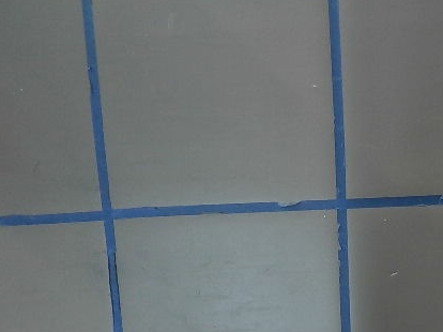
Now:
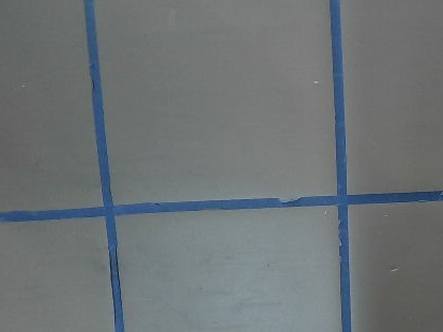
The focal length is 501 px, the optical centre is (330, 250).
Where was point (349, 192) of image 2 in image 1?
[348, 196]
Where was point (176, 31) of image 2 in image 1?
[174, 35]
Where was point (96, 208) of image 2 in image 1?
[95, 212]
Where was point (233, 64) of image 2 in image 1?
[232, 68]
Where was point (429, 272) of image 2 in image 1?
[429, 276]
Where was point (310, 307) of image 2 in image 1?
[310, 312]
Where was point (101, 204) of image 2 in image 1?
[99, 208]
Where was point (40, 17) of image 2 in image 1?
[38, 21]
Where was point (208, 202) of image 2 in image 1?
[207, 206]
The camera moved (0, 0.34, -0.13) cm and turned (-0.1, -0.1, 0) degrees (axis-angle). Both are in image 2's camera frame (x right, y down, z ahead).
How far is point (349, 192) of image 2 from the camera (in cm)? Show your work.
Same point in image 1: (348, 196)
Lens distortion: small
Corrected for the turn = (348, 196) rotated by (0.1, 0.1, 0) degrees = (349, 195)
Shift in y = 195 − 192 = 3 px, too small to triangulate
Depth by eye ≈ 49.8 cm
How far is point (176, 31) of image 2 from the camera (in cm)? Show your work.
Same point in image 1: (174, 35)
Lens distortion: small
Corrected for the turn = (174, 35) rotated by (0.1, 0.1, 0) degrees = (175, 34)
Shift in y = 34 − 31 = 3 px, too small to triangulate
Depth by eye ≈ 48.1 cm
